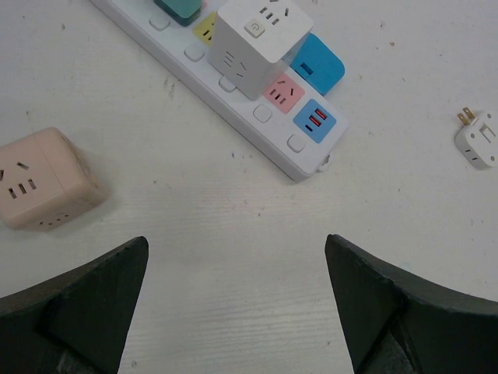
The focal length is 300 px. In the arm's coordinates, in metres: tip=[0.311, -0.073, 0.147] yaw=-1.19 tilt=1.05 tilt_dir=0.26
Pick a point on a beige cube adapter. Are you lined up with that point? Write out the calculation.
Beige cube adapter: at (49, 186)
Going straight down, the gripper lands at: (213, 244)
Error right in the picture ≈ -0.117 m
Error up in the picture ≈ 0.036 m
Picture right, in the arm's axes = (cos(yaw), sin(yaw)) = (cos(-1.19), sin(-1.19)) = (0.372, -0.928)
Picture up, in the arm's axes = (-sin(yaw), cos(yaw)) = (0.928, 0.372)
Move = error right × picture right + error up × picture up = -0.117 × (0.372, -0.928) + 0.036 × (0.928, 0.372) = (-0.010, 0.122) m
Goal = tip + move = (0.311, -0.073) + (-0.010, 0.122) = (0.301, 0.049) m
Distance to move = √((-0.010)² + 0.122²) = 0.122 m
Lined up (within 0.02 m)? 0.122 ≥ 0.02, so no
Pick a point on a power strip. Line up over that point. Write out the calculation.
Power strip: at (281, 134)
Going straight down, the gripper lands at: (213, 244)
Error right in the picture ≈ 0.057 m
Error up in the picture ≈ 0.100 m
Picture right, in the arm's axes = (cos(yaw), sin(yaw)) = (cos(-1.19), sin(-1.19)) = (0.372, -0.928)
Picture up, in the arm's axes = (-sin(yaw), cos(yaw)) = (0.928, 0.372)
Move = error right × picture right + error up × picture up = 0.057 × (0.372, -0.928) + 0.100 × (0.928, 0.372) = (0.114, -0.016) m
Goal = tip + move = (0.311, -0.073) + (0.114, -0.016) = (0.425, -0.089) m
Distance to move = √(0.114² + (-0.016)²) = 0.115 m
Lined up before the move (within 0.02 m)? 0.115 ≥ 0.02, so no
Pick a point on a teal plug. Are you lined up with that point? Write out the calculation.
Teal plug: at (184, 17)
Going straight down, the gripper lands at: (213, 244)
Error right in the picture ≈ -0.036 m
Error up in the picture ≈ 0.196 m
Picture right, in the arm's axes = (cos(yaw), sin(yaw)) = (cos(-1.19), sin(-1.19)) = (0.372, -0.928)
Picture up, in the arm's axes = (-sin(yaw), cos(yaw)) = (0.928, 0.372)
Move = error right × picture right + error up × picture up = -0.036 × (0.372, -0.928) + 0.196 × (0.928, 0.372) = (0.168, 0.106) m
Goal = tip + move = (0.311, -0.073) + (0.168, 0.106) = (0.479, 0.033) m
Distance to move = √(0.168² + 0.106²) = 0.199 m
Lined up (within 0.02 m)? 0.199 ≥ 0.02, so no
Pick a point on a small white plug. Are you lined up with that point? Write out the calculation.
Small white plug: at (476, 140)
Going straight down, the gripper lands at: (213, 244)
Error right in the picture ≈ 0.302 m
Error up in the picture ≈ 0.120 m
Picture right, in the arm's axes = (cos(yaw), sin(yaw)) = (cos(-1.19), sin(-1.19)) = (0.372, -0.928)
Picture up, in the arm's axes = (-sin(yaw), cos(yaw)) = (0.928, 0.372)
Move = error right × picture right + error up × picture up = 0.302 × (0.372, -0.928) + 0.120 × (0.928, 0.372) = (0.224, -0.236) m
Goal = tip + move = (0.311, -0.073) + (0.224, -0.236) = (0.535, -0.309) m
Distance to move = √(0.224² + (-0.236)²) = 0.325 m
Lined up (within 0.02 m)? 0.325 ≥ 0.02, so no
